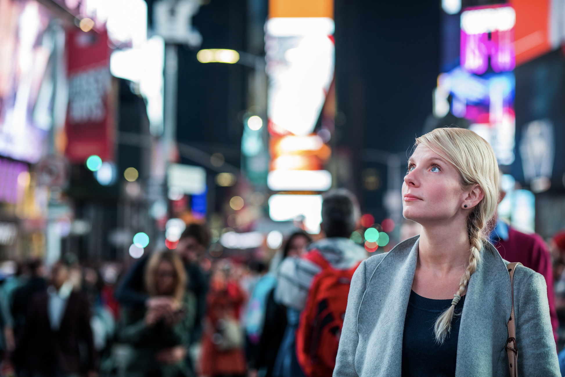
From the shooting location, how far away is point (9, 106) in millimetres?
18578

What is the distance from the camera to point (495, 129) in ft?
88.2

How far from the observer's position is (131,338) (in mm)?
6098

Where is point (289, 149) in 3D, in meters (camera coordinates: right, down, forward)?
(0.45, -2.64, 41.59)

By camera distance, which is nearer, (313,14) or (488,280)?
(488,280)

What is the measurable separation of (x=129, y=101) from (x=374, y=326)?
42.3 meters

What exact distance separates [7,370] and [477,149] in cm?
862

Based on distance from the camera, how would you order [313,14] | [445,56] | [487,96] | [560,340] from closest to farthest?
[560,340]
[487,96]
[445,56]
[313,14]

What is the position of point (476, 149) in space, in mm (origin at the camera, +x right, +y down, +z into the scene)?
(836, -169, 2625)

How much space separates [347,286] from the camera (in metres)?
4.41

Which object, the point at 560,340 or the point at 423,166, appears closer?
the point at 423,166

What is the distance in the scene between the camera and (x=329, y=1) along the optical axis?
4153cm

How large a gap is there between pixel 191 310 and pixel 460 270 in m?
4.48

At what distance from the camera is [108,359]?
1188cm

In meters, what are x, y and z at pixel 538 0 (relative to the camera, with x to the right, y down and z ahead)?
(9.06, -6.66, 21.59)

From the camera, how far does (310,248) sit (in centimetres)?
505

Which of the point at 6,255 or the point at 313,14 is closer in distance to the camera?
the point at 6,255

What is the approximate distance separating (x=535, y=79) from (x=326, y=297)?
63.2 ft

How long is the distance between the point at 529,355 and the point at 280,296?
2.99 metres

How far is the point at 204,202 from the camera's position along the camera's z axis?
197 ft

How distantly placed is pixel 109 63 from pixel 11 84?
5.29 m

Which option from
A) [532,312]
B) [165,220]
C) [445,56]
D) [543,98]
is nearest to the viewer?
[532,312]

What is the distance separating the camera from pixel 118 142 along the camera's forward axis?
4219 cm
